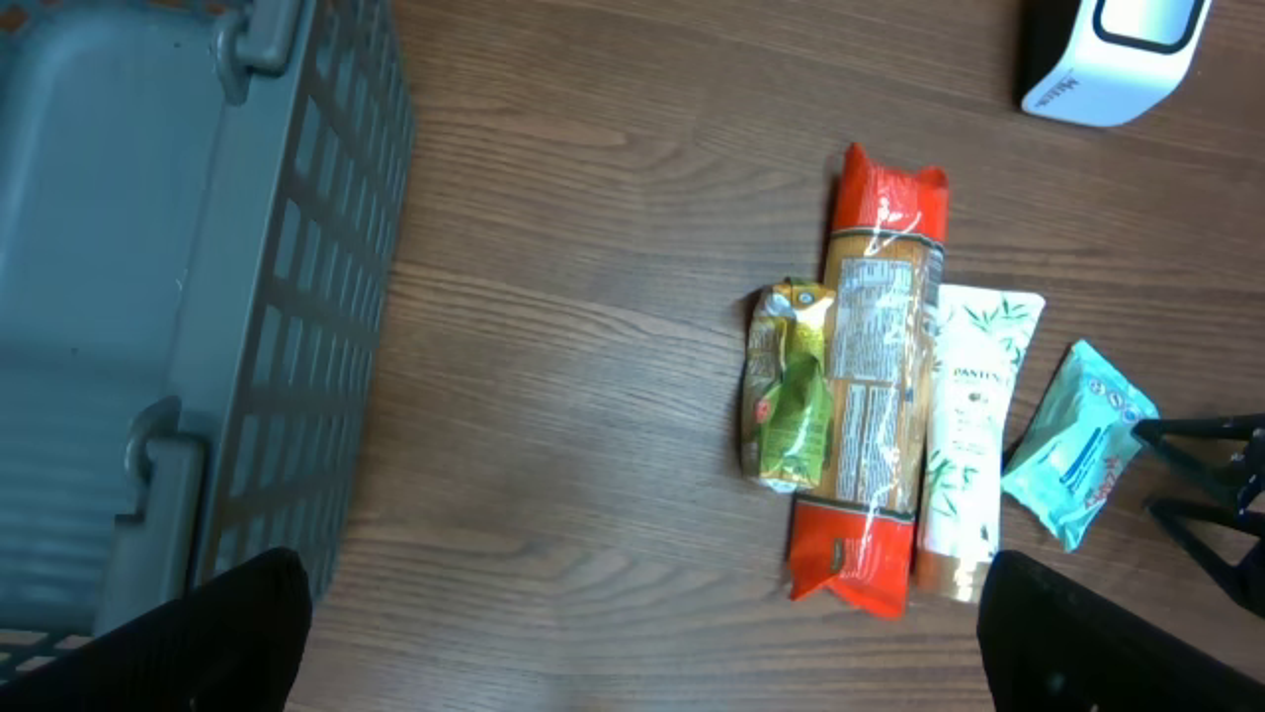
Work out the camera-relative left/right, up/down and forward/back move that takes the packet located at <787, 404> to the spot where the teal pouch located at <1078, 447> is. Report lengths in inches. right: 8.3 inches; down: 1.3 inches; forward: 1.8 inches
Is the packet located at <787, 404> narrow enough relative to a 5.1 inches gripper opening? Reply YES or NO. YES
